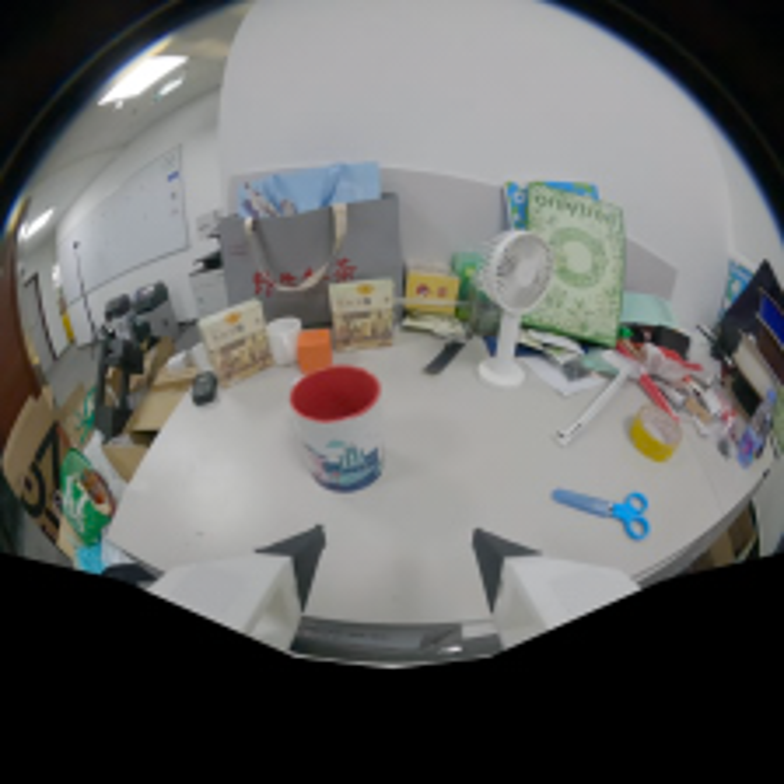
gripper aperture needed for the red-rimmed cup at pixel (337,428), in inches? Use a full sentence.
The real-world width of the red-rimmed cup at pixel (337,428) is close to 2.7 inches.
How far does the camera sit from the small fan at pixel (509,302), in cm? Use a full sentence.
The distance between the lens and the small fan at pixel (509,302) is 34.9 centimetres.
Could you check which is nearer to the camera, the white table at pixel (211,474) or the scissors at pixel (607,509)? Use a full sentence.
In the comparison between the white table at pixel (211,474) and the scissors at pixel (607,509), the closer to the camera is the scissors.
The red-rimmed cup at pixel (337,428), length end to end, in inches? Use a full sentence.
The span of the red-rimmed cup at pixel (337,428) along its longest direction is 4.8 inches.
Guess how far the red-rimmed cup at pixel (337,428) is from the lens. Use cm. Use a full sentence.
The z-distance from the camera to the red-rimmed cup at pixel (337,428) is 23.8 centimetres.
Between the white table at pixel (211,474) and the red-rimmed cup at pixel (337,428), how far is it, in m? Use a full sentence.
The direct distance between the red-rimmed cup at pixel (337,428) and the white table at pixel (211,474) works out to 0.189 metres.
